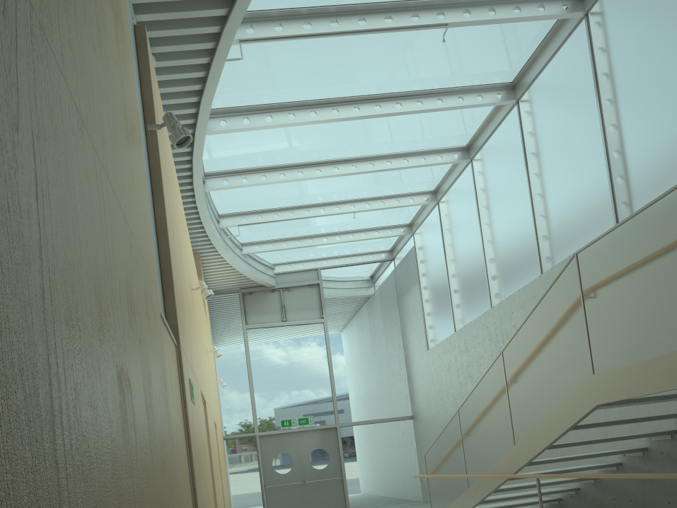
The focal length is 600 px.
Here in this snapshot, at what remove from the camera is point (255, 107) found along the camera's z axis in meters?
8.74

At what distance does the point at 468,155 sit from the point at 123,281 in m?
9.94

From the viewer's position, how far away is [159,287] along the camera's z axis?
3647 millimetres

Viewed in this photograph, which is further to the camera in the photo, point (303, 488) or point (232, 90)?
point (303, 488)

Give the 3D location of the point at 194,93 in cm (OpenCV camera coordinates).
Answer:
(-158, -167, 737)

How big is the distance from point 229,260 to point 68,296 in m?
11.6

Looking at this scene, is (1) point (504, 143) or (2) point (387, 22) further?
(1) point (504, 143)

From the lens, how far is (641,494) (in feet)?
20.7

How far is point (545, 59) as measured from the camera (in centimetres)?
879

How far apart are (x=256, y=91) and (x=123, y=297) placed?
7006mm

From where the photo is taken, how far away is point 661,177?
6526mm

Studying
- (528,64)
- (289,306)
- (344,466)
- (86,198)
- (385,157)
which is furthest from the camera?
(289,306)

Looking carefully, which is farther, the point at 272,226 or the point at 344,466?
the point at 344,466

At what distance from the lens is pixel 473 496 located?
23.1 ft

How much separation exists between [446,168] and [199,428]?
836 centimetres

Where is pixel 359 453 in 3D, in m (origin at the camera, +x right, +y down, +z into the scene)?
(0.53, 4.74, 14.02)

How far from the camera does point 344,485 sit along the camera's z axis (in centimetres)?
1365

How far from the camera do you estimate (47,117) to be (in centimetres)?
119

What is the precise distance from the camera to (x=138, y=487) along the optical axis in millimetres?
1479

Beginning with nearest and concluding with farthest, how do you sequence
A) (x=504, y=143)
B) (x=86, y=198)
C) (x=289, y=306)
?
(x=86, y=198)
(x=504, y=143)
(x=289, y=306)

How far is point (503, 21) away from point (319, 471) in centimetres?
992

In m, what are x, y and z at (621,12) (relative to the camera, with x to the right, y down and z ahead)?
(2.96, -2.40, 7.34)

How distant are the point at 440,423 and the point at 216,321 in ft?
19.3
